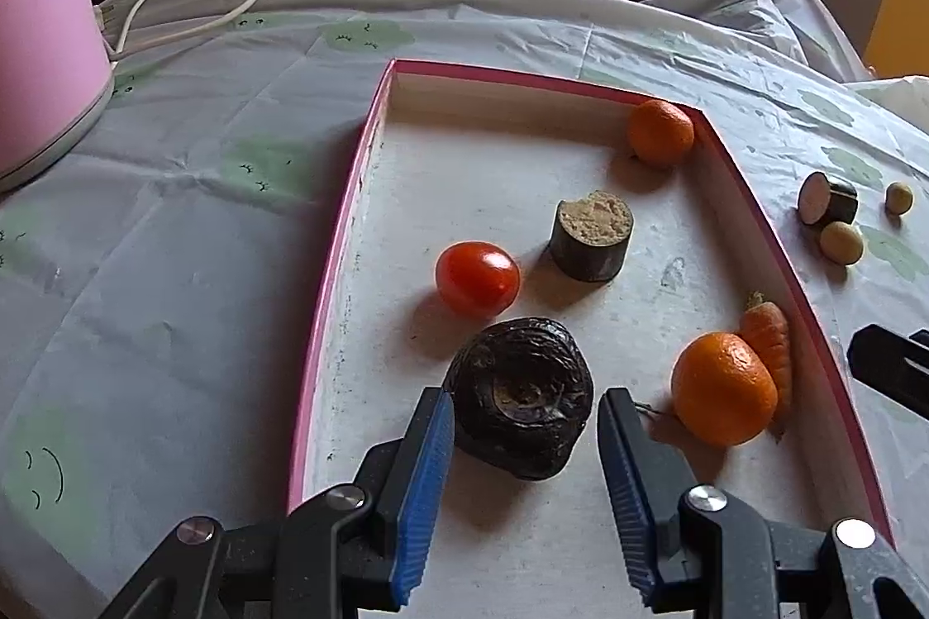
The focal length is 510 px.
If the lens is focused on the cut dark stub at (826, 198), should I tell the photographer to turn the focus farther or nearer to sharpen the orange at (726, 396)?
Options: farther | nearer
Answer: nearer
Because of the orange at (726, 396), which side of the frame is the safe lane, right or left?
Options: right | left
Answer: left
Were the wrist camera rolled upside down about its lens axis, would the tomato at (478, 280) show up to the right or left of the cut dark stub?
Options: left | right
Answer: right
For a loop over y counting up from 0 in top-left-origin pixel coordinates, which is reached first, the cut dark stub or the orange at (726, 396)?
Options: the cut dark stub | the orange
Answer: the cut dark stub
Flicking between left and right images of a stereo camera here, which would appear to jump more: the cut dark stub or the tomato at (478, 280)?
Options: the tomato | the cut dark stub
Answer: the tomato
If the robot must leave behind whichever item appears nearer the top of the photo, which of the tomato at (478, 280) or the orange at (726, 396) does it take?
Options: the tomato | the orange
Answer: the orange
